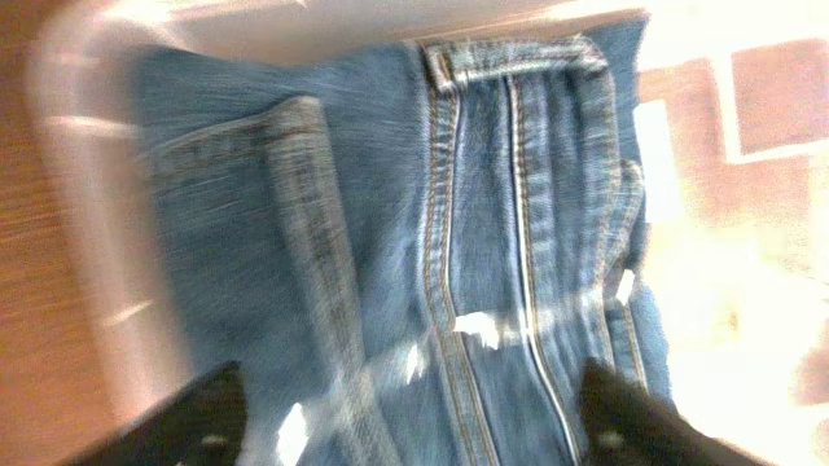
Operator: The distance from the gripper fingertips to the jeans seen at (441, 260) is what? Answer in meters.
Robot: 0.066 m away.
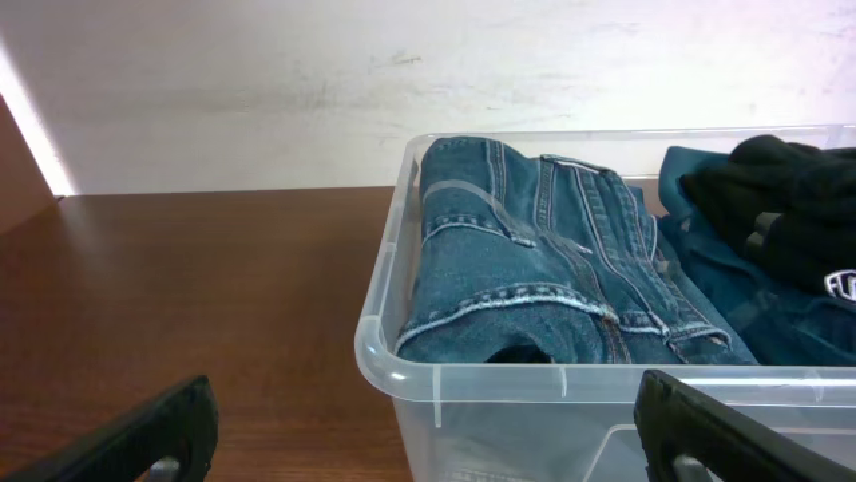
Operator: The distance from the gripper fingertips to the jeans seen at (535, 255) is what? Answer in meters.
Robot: 0.134 m away.
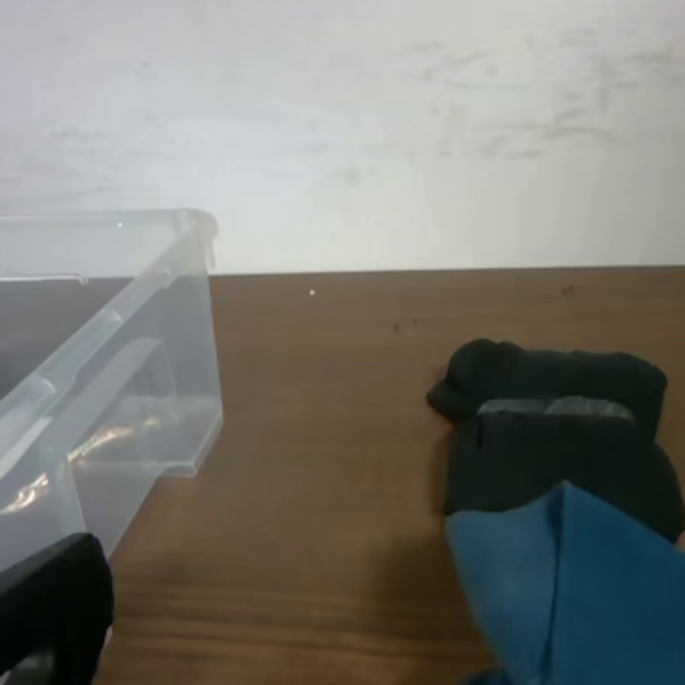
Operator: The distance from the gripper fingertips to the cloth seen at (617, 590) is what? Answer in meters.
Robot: 0.139 m away.
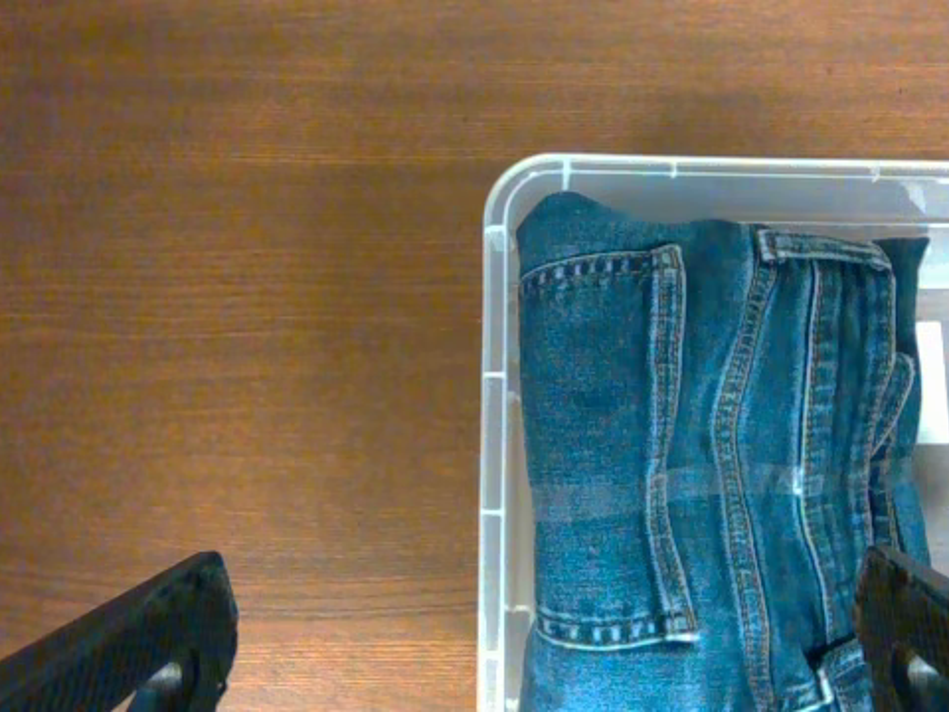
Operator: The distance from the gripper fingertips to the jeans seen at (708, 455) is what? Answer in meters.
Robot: 0.184 m away.
